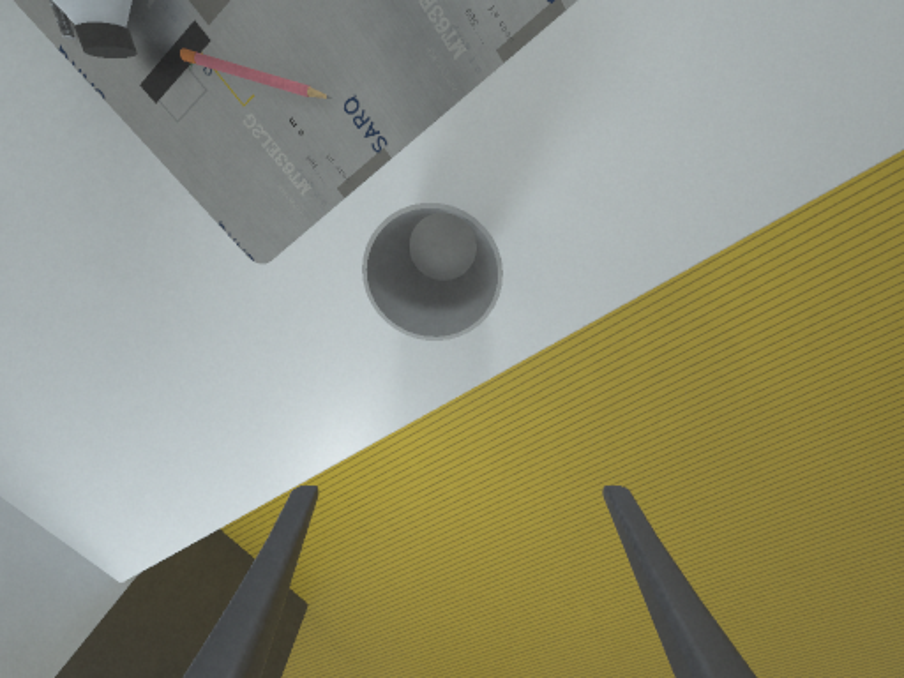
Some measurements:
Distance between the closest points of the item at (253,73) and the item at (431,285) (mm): 103
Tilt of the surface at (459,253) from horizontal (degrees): 0
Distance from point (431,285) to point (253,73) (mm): 201
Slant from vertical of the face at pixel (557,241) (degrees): 90
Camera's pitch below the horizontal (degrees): 66
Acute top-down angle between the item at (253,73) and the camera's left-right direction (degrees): 15
